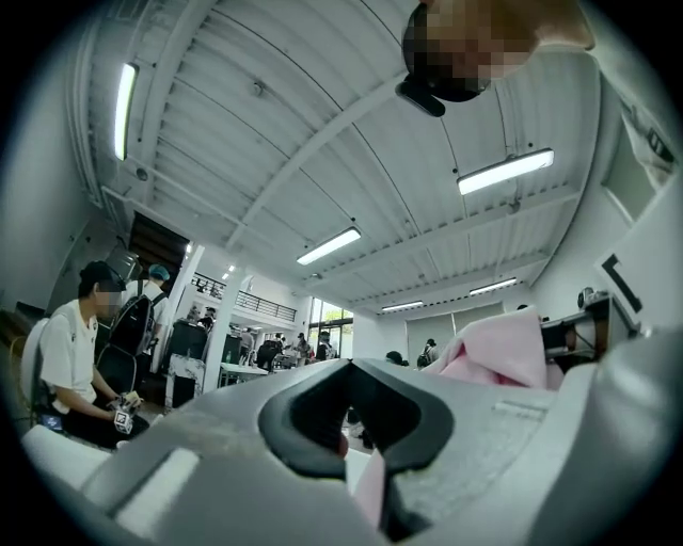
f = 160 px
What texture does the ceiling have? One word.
Ribbed

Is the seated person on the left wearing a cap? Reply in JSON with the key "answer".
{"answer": "yes"}

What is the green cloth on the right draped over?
The cloth on the right is pink, not green.

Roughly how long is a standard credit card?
About 8.6 cm

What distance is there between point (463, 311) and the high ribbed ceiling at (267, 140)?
Just about 563 centimeters.

